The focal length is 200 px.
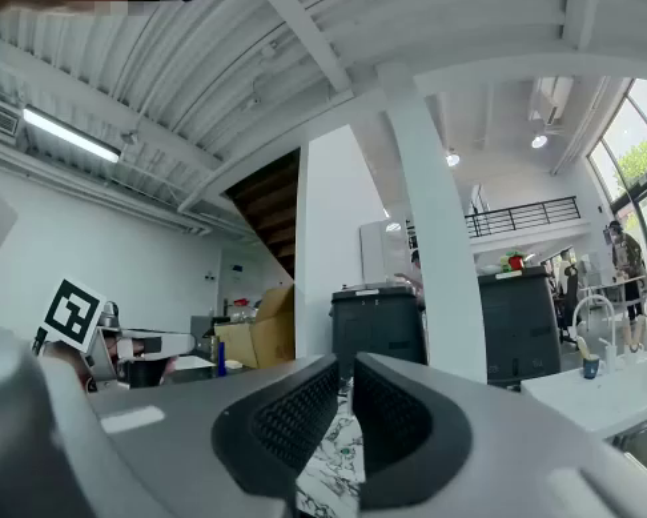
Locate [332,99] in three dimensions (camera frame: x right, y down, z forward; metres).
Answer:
(0.036, -1.226, 1.309)

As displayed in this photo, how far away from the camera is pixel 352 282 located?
77.05 inches

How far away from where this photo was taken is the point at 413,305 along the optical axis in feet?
3.50

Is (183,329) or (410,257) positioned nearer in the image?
(410,257)

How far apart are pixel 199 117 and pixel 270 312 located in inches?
76.54

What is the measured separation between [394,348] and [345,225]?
1.34 meters

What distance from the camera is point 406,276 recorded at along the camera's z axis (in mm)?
1965

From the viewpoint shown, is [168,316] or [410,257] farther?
[168,316]

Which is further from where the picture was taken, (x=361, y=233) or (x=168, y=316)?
(x=168, y=316)

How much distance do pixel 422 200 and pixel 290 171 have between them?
172.9 centimetres

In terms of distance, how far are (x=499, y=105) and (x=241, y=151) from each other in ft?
18.52

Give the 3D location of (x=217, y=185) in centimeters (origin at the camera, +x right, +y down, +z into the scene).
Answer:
(-133.5, -90.0, 233.5)

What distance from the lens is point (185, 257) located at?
3.37 meters

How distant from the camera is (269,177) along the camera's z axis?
90.07 inches

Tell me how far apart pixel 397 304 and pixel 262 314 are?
846 millimetres

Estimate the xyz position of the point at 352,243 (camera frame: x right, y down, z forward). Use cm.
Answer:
(30.1, -17.0, 210.9)

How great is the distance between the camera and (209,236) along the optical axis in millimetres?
3779

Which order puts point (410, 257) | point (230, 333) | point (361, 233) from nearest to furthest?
point (230, 333) → point (410, 257) → point (361, 233)

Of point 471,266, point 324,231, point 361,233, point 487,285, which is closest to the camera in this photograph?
point 471,266

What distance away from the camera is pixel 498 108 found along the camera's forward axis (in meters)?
3.04

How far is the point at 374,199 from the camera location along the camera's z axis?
3.20 meters

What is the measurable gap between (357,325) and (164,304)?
3.42 metres

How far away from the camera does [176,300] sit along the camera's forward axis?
3135mm
